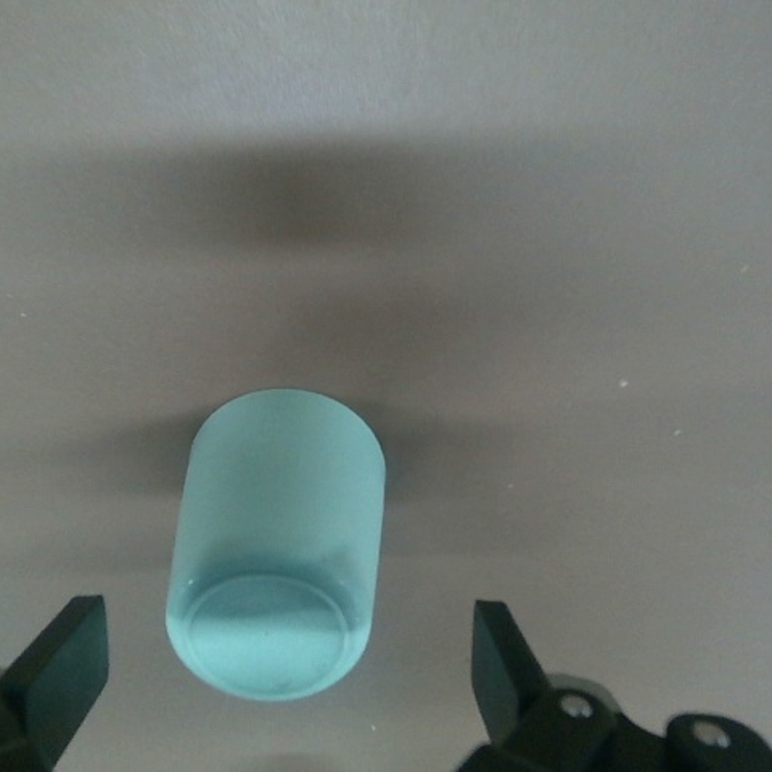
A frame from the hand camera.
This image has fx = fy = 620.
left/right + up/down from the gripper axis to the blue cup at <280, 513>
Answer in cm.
0.5 cm left / 2.4 cm up.
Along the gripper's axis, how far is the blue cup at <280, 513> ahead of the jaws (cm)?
1.2 cm.
